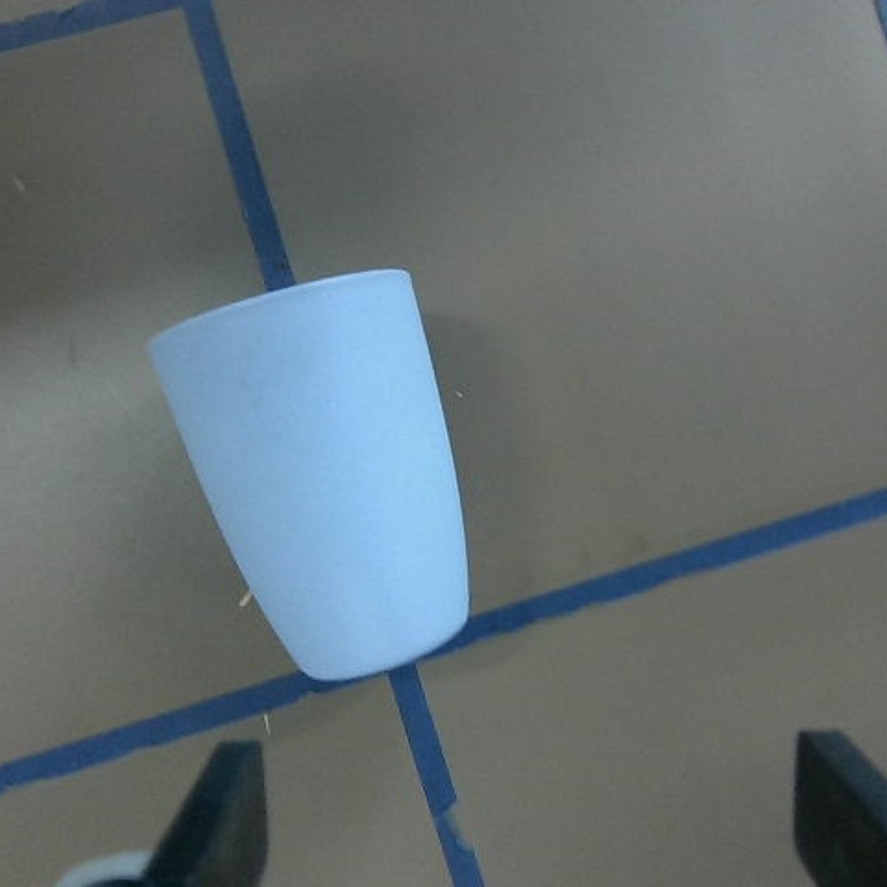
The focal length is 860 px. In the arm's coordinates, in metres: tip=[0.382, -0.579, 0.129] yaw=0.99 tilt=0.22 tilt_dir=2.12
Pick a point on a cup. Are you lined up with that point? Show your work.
Cup: pixel (302, 396)
Going straight down, the gripper lands at: (464, 652)
Gap right in the picture ≈ -0.046 m
Gap up in the picture ≈ 0.076 m
Picture right, in the arm's axes = (cos(yaw), sin(yaw)) = (cos(0.99), sin(0.99)) = (0.549, 0.836)
Picture up, in the arm's axes = (-sin(yaw), cos(yaw)) = (-0.836, 0.549)
Move = gap right × picture right + gap up × picture up = -0.046 × (0.549, 0.836) + 0.076 × (-0.836, 0.549) = (-0.089, 0.003) m
Goal = tip + move = (0.382, -0.579) + (-0.089, 0.003) = (0.293, -0.576) m
Distance to move = √((-0.089)² + 0.003²) = 0.089 m
Lined up (within 0.02 m)? 0.089 ≥ 0.02, so no
